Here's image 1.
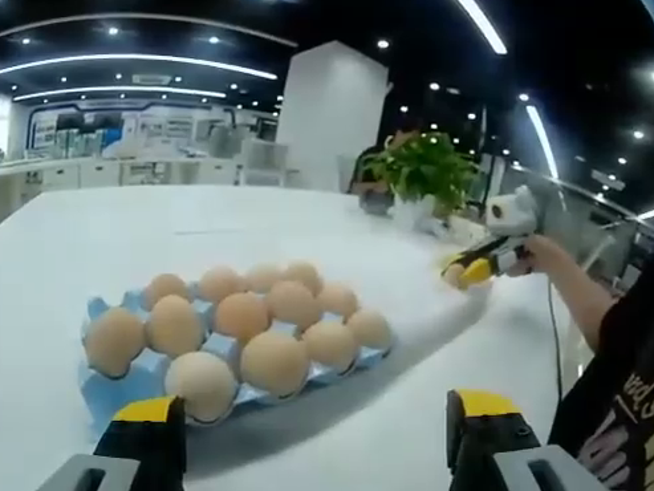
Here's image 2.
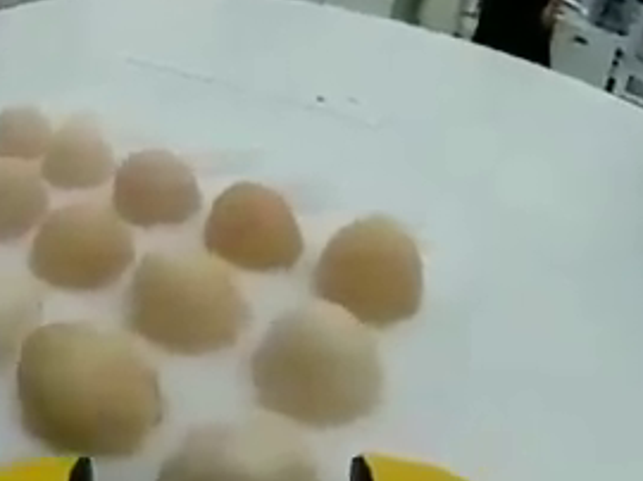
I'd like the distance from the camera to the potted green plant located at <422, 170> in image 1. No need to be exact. Approx. 0.82 m
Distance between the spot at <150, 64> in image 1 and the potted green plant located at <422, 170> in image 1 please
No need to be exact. Approx. 5.33 m
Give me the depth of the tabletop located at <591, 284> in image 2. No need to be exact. Approx. 0.29 m
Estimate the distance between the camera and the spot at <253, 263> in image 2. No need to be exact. Approx. 0.20 m
